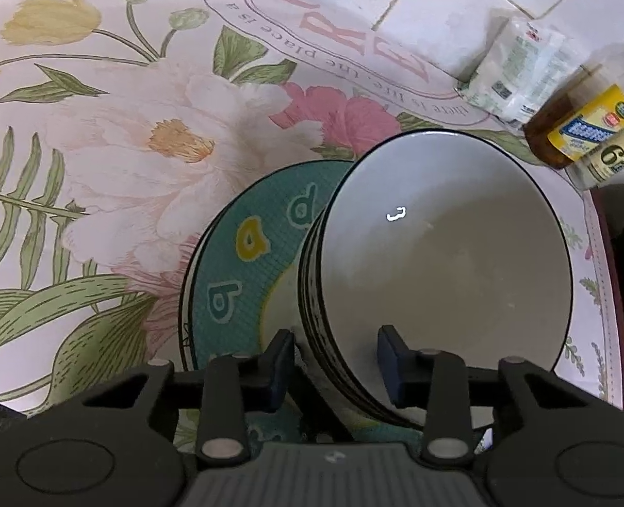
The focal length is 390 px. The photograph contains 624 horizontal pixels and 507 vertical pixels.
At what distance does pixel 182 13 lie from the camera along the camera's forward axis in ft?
0.955

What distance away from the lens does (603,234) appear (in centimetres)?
47.6

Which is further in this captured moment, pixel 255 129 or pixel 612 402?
pixel 612 402

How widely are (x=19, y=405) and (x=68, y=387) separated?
0.115 feet

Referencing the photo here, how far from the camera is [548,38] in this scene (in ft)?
1.084

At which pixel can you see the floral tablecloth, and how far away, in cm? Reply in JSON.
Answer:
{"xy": [69, 134], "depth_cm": 21.5}

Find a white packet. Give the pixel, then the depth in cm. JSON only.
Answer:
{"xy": [513, 67], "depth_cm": 36.1}

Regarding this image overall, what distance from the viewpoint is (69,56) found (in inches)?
9.13

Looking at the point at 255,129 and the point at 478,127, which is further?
the point at 478,127

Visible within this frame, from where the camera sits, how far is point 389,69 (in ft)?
1.239

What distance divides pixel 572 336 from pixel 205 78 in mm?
446

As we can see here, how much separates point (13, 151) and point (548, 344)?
0.328m

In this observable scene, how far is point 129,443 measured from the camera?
0.194ft

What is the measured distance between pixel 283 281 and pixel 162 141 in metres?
0.130

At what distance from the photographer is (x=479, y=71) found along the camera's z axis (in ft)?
1.296

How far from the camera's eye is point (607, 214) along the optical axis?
59.7 cm

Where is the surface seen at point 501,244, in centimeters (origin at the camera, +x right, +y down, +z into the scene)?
(9.1, -0.4, 17.1)

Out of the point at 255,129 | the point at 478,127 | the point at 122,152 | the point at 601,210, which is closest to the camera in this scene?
the point at 122,152

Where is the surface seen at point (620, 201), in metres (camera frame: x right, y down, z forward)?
(0.596, -0.100, 0.566)
